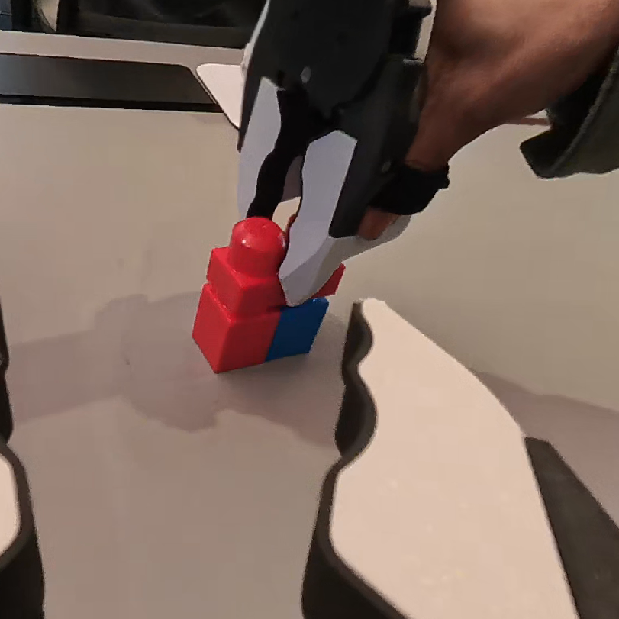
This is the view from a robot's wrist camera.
Estimate the distance between the camera and the red two-stud block seen at <239, 278>. Answer in inches.
11.5
the black slab seen at <68, 84> further from lens than the blue block seen at <300, 328>
(Y/N)
Y.
Of the grey table seen at <84, 211> and point <420, 160>, which one is farther from the camera?
grey table seen at <84, 211>
Work out which of point <149, 190> and point <224, 109> is closer to the camera.
point <149, 190>
What's the camera-distance offset of point <414, 233> beyond point <349, 44> (inches)?
10.7
depth from camera for point <91, 394>
Answer in inches.
11.2
